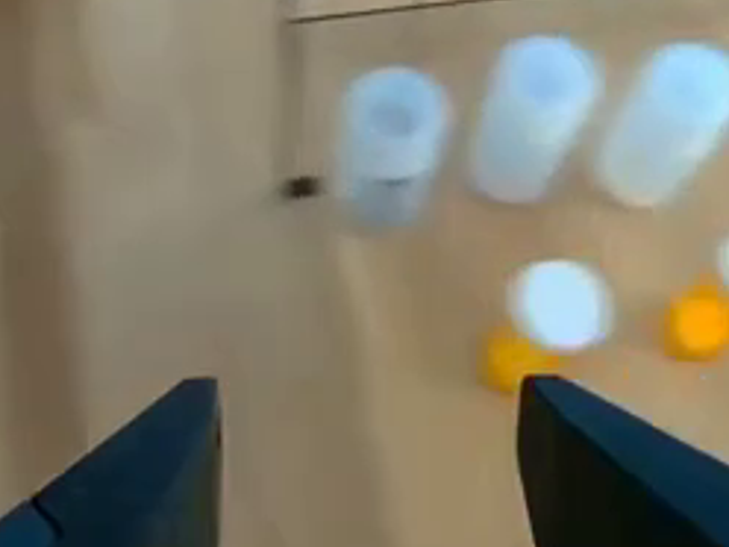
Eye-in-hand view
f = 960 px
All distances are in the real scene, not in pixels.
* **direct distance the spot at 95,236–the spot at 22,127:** 3 in
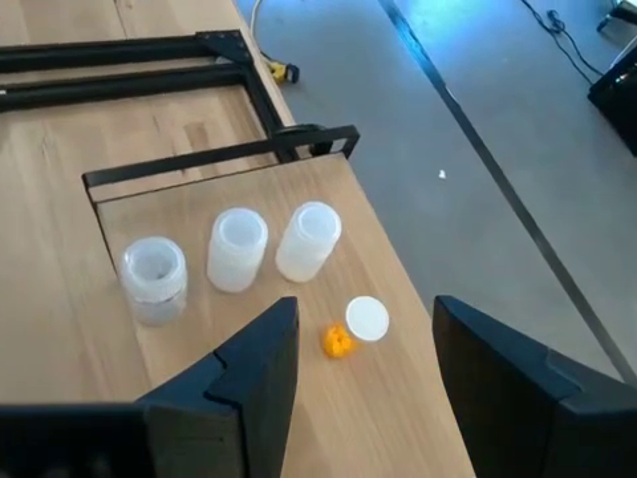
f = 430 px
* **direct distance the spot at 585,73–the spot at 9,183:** 115 in
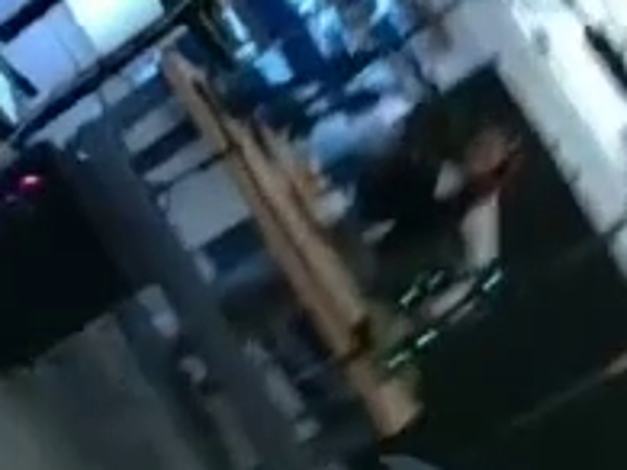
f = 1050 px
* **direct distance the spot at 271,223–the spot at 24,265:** 28 in
